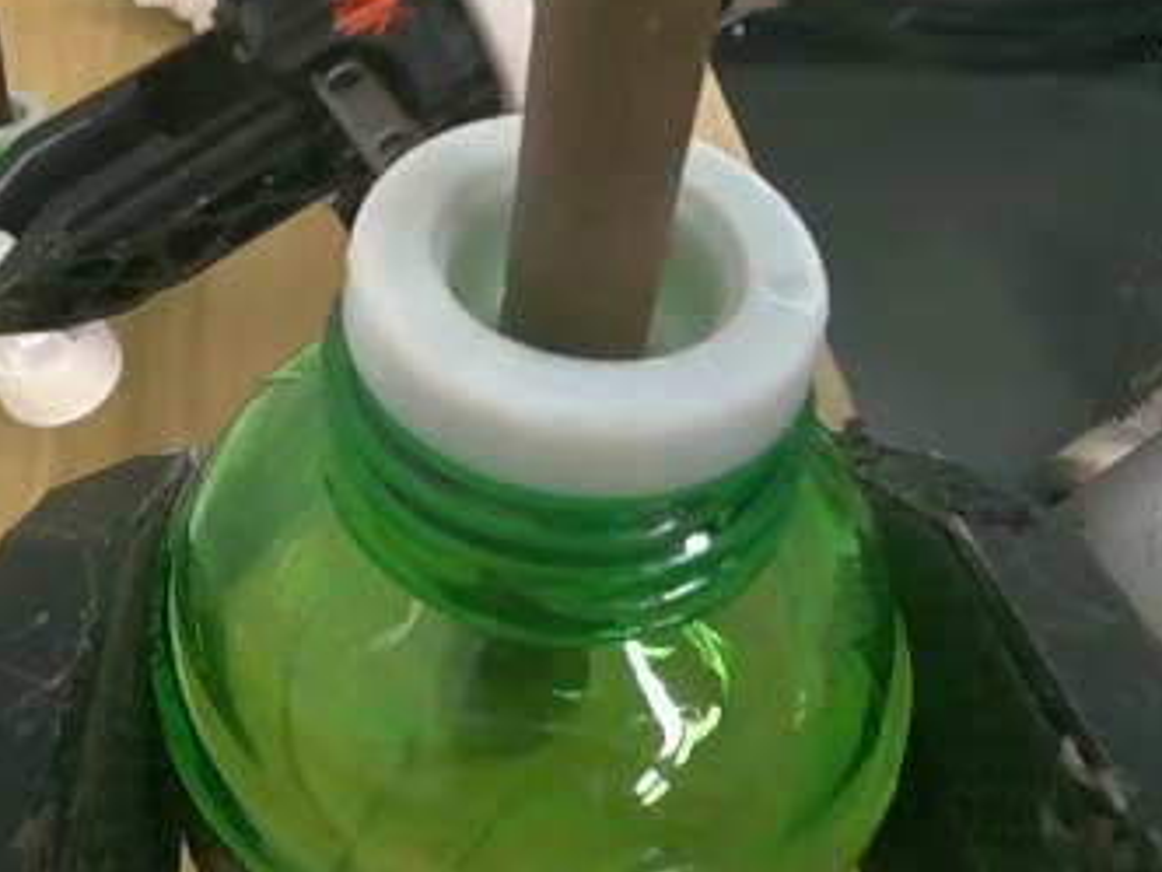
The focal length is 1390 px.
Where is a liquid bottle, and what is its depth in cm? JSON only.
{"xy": [530, 653], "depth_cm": 6.7}
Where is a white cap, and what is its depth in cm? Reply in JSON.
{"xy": [519, 414], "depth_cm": 6.0}
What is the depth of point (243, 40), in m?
0.230
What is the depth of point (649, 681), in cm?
6.8
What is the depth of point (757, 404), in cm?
6.2
